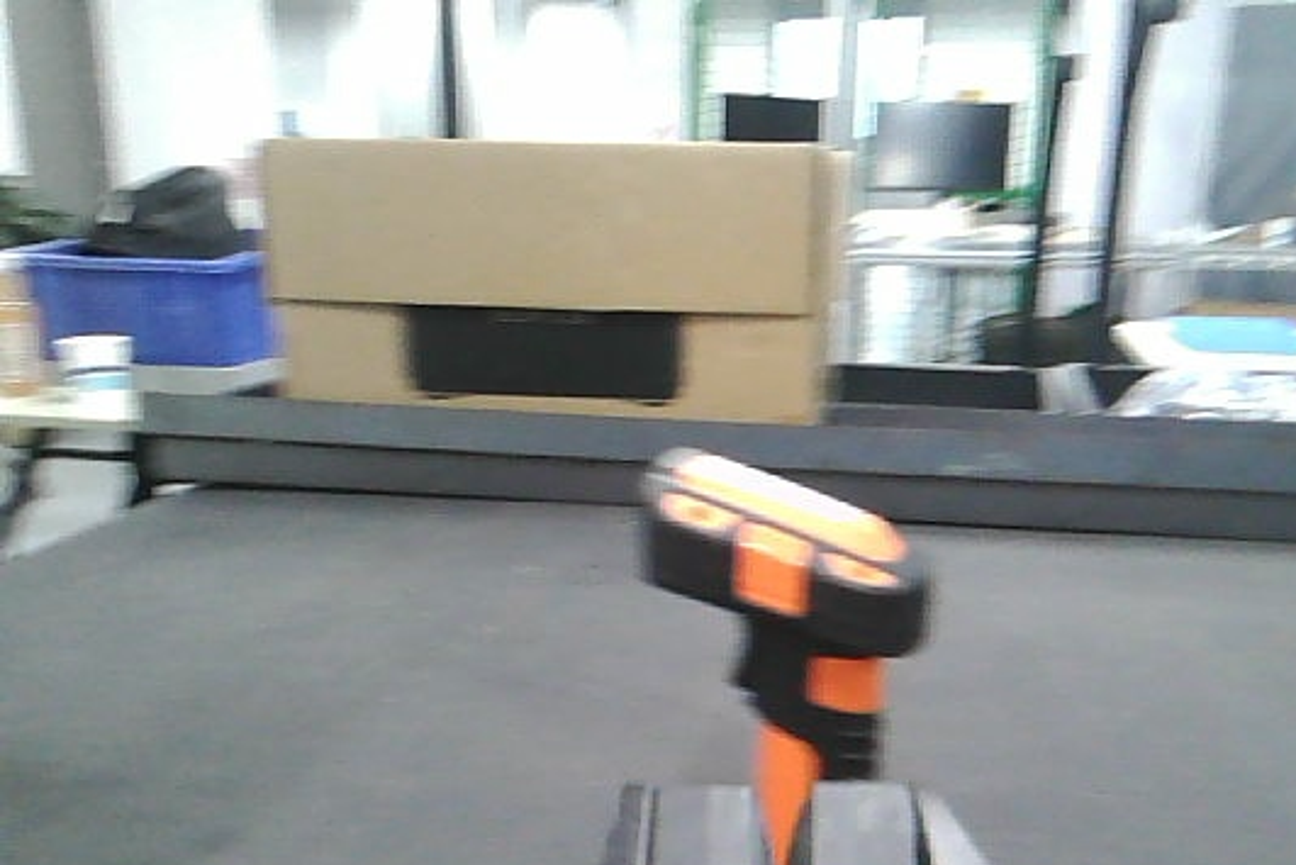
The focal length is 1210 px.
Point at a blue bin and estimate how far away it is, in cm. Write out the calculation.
Location: (186, 310)
Opposite edges: (141, 364), (148, 259)
Apparent size = sqrt((148 - 141)^2 + (364 - 259)^2) = 105 px
Real size ≈ 15.7 cm
Depth = focal length * real size / apparent size = 1210 * 15.7 / 105 = 180.9 cm
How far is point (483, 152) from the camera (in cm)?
99.5
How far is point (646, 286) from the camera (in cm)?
101.6
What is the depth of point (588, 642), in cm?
75.1
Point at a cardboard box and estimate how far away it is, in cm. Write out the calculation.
Location: (678, 261)
Opposite edges: (272, 278), (837, 284)
Apparent size = sqrt((837 - 272)^2 + (284 - 278)^2) = 565 px
Real size ≈ 48.5 cm
Depth = focal length * real size / apparent size = 1210 * 48.5 / 565 = 103.9 cm
